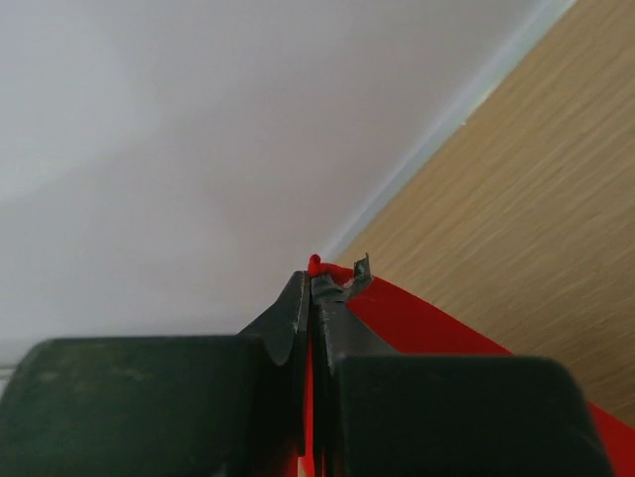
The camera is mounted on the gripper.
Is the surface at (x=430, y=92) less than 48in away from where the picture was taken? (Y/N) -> Y
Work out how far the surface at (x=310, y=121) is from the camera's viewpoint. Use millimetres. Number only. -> 539
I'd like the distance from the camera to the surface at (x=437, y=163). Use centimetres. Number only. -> 60.4
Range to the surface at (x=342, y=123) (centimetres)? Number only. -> 55.9
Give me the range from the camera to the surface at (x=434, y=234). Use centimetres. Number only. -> 59.2
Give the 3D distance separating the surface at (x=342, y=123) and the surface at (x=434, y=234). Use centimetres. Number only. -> 21.4
